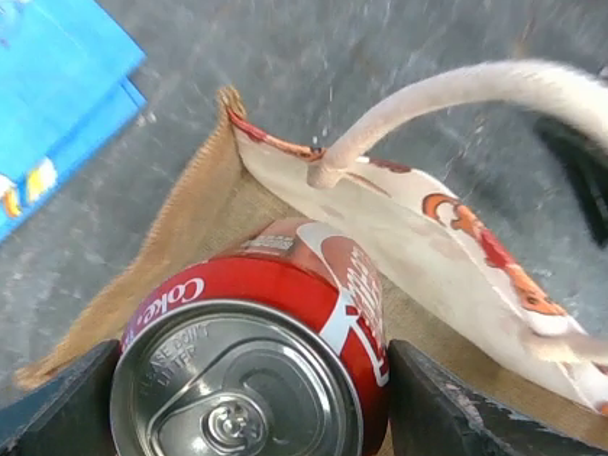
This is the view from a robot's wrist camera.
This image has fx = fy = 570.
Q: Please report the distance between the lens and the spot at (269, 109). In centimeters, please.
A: Maybe 36.2cm.
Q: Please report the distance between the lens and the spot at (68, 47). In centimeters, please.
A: Maybe 35.1cm.
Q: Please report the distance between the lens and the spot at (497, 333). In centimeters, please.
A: Maybe 25.9cm.
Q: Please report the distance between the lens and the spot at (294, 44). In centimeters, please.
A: Maybe 36.3cm.
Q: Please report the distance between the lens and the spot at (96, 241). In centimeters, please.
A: Maybe 35.5cm.
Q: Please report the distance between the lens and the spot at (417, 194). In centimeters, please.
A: Maybe 22.5cm.
